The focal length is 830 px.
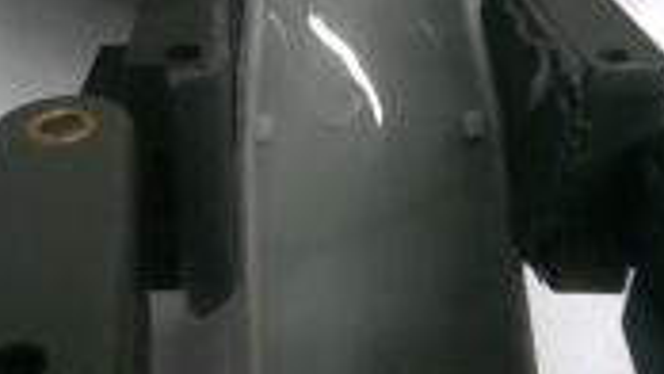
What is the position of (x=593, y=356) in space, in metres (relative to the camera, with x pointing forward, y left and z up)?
(0.128, -0.038, -0.025)

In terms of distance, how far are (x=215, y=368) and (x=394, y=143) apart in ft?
0.13

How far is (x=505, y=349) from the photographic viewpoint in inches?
3.51

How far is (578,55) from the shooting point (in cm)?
8.0

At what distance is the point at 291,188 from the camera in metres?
0.09

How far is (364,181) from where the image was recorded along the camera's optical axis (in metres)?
0.09

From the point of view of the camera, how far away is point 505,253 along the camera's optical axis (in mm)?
92

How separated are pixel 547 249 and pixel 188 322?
46 mm

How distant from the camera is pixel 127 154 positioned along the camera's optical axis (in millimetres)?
73

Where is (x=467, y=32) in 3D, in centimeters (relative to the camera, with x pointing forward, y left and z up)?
(9.8, -1.6, 1.9)

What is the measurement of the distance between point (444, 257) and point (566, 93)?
22 mm

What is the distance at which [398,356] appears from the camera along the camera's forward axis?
89 millimetres

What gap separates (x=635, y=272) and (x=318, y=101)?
38 millimetres

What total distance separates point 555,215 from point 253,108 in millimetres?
34

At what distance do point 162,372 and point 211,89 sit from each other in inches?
1.78

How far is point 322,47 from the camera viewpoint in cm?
9.8

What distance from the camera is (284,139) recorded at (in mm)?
95

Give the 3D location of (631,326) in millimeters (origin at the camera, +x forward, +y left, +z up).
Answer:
(88, -30, -14)
